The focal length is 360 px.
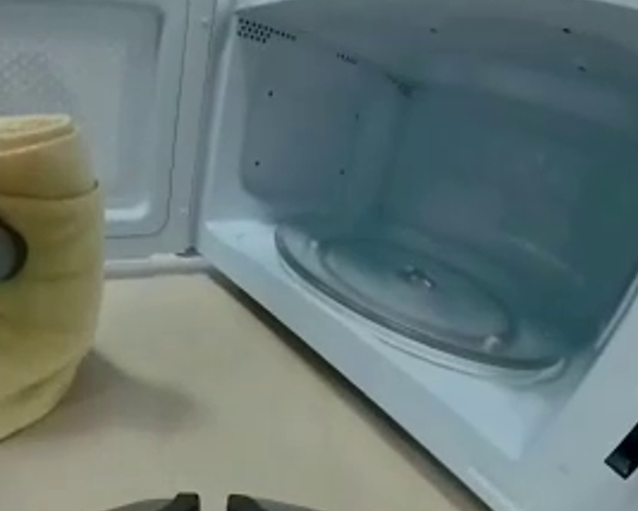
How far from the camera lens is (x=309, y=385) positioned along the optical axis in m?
0.23

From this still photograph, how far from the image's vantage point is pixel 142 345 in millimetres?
217

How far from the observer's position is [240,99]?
0.29 meters

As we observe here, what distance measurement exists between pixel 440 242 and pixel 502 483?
328mm

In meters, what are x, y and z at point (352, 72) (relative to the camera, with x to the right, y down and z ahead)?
(0.041, -0.188, 0.375)

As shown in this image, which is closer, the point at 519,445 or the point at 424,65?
the point at 519,445

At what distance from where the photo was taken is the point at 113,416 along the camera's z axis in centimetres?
15.7

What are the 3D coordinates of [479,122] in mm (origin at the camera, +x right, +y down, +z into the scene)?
(183, -149, 413)

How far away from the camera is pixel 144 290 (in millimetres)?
279

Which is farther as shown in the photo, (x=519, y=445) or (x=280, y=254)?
(x=280, y=254)

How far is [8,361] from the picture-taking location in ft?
0.36

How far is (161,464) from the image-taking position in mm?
143

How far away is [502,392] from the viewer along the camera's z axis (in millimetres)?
196

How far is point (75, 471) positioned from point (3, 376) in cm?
5.7

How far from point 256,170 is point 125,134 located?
0.444ft

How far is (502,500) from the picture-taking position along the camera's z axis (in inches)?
5.80

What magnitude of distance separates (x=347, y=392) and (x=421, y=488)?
0.250 feet

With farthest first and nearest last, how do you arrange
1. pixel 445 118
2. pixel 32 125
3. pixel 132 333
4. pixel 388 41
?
pixel 445 118
pixel 388 41
pixel 132 333
pixel 32 125

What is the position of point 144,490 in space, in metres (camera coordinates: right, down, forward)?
(-0.073, 0.106, 0.126)

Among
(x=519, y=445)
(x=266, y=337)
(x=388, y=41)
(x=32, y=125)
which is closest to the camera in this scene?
(x=32, y=125)

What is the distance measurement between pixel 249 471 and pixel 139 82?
0.28m

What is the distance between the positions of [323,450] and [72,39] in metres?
0.32

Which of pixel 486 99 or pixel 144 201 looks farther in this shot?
pixel 486 99
